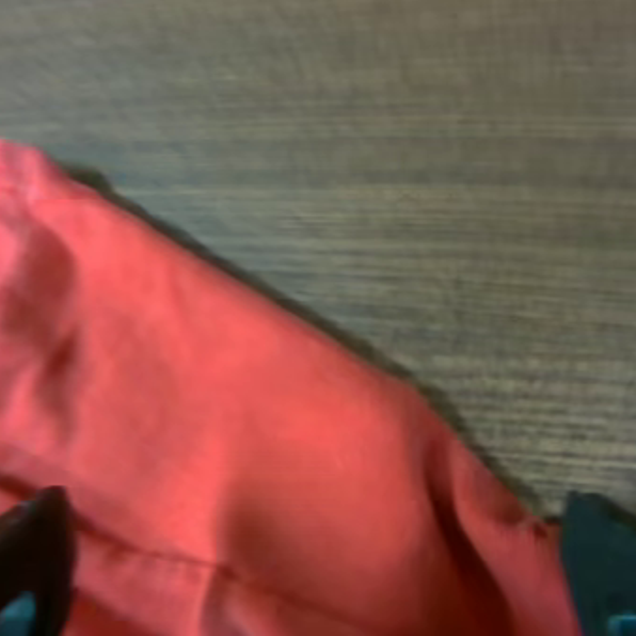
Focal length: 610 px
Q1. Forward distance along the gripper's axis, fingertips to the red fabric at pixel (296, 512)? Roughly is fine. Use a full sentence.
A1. Depth-wise, along the approach, the red fabric at pixel (296, 512) lies in front of the fingers by 2 cm.

